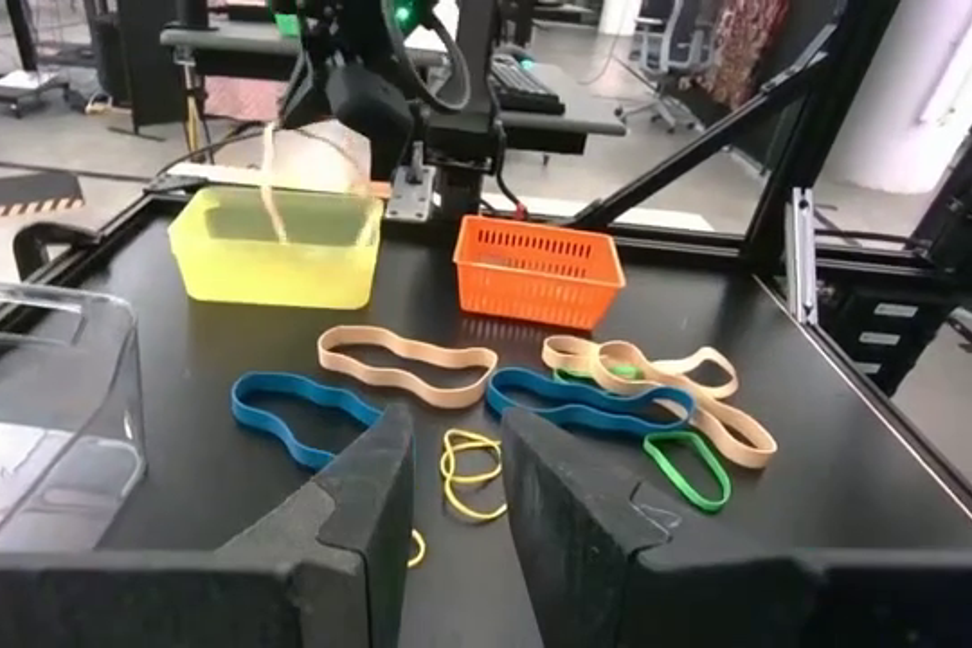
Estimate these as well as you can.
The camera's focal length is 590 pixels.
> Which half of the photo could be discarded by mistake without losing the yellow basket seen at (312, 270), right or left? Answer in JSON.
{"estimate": "right"}
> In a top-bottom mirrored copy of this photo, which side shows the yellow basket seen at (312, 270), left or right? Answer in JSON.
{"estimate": "left"}
